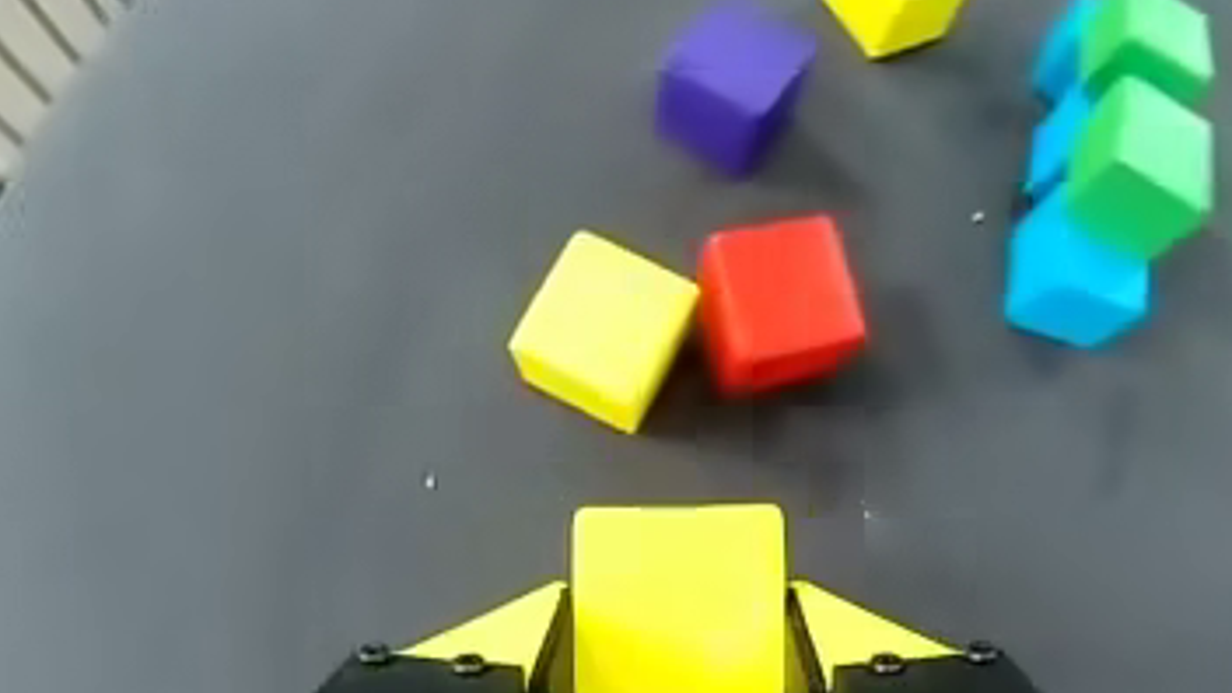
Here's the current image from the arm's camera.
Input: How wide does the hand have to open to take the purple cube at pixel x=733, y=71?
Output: 3.3 centimeters
